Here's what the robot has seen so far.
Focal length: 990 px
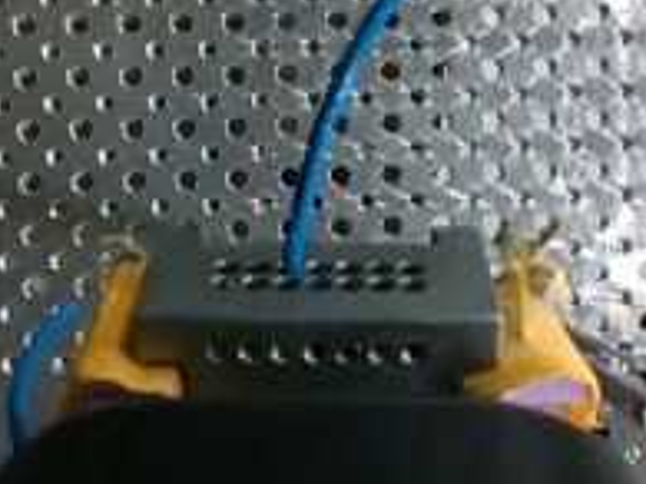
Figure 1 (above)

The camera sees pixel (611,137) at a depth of 40cm.
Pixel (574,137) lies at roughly 40cm from the camera.
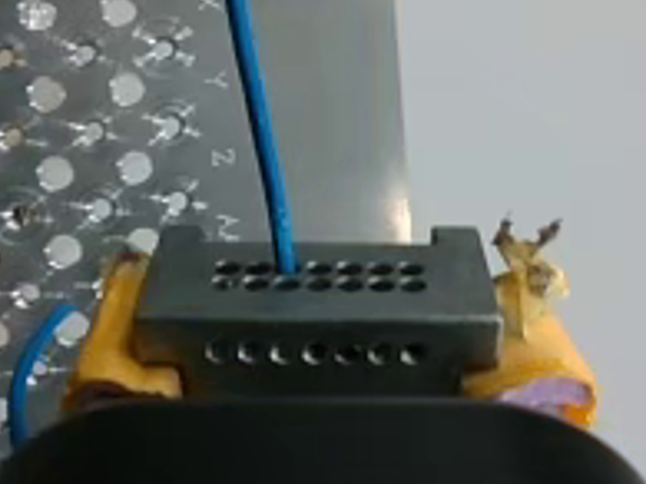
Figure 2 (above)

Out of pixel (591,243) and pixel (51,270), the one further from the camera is pixel (591,243).
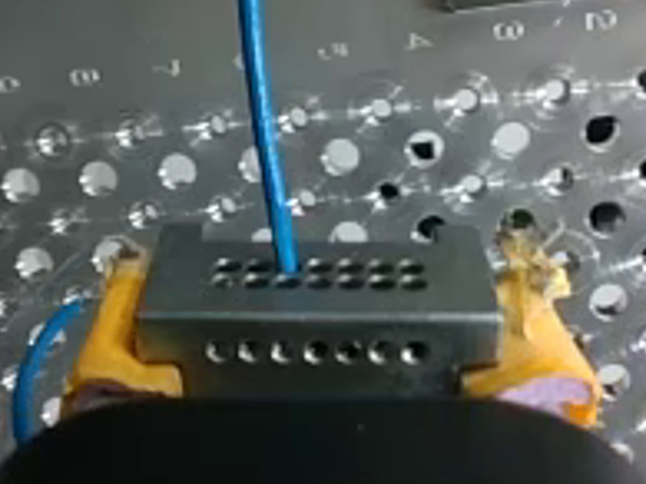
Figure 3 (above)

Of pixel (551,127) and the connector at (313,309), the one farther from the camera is pixel (551,127).
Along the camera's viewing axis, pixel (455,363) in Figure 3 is 12cm out.
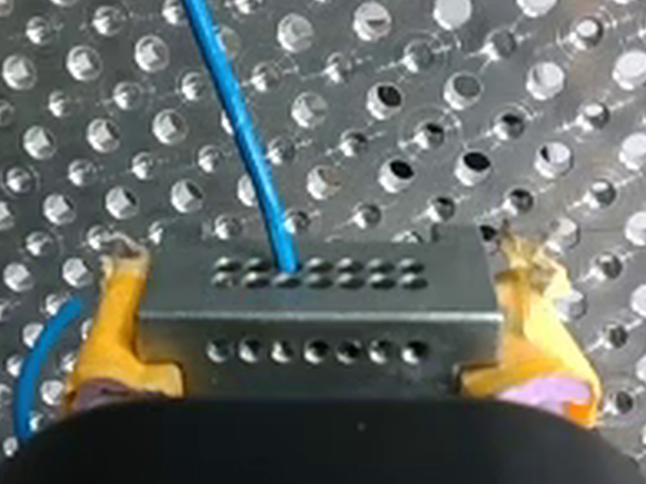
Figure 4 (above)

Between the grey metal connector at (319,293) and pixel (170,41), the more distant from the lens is pixel (170,41).
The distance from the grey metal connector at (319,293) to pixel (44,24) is 17cm.
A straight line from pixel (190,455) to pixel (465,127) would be 17cm long.
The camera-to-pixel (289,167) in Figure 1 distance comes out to 40cm.
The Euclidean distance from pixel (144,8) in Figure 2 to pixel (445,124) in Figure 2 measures 9cm.
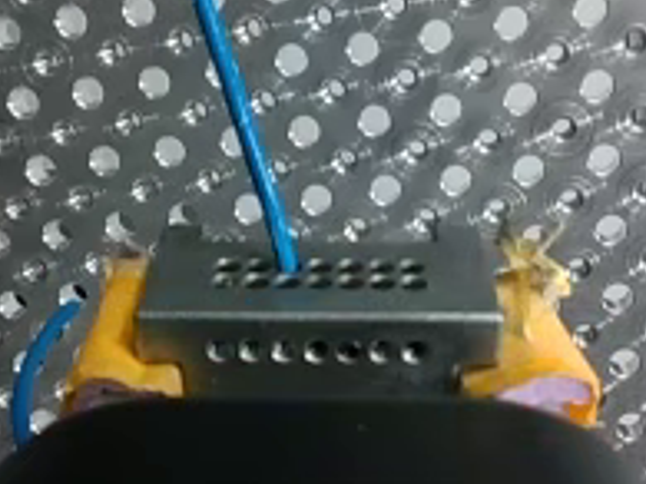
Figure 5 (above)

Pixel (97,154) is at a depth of 32cm.
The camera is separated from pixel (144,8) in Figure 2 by 27cm.
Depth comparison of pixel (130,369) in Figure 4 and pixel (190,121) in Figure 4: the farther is pixel (190,121) in Figure 4.
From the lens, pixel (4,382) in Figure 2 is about 27cm away.
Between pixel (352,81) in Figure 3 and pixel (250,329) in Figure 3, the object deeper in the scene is pixel (352,81) in Figure 3.
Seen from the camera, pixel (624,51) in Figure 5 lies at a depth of 30cm.
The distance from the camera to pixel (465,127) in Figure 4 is 25cm.
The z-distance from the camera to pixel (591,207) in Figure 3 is 23cm.
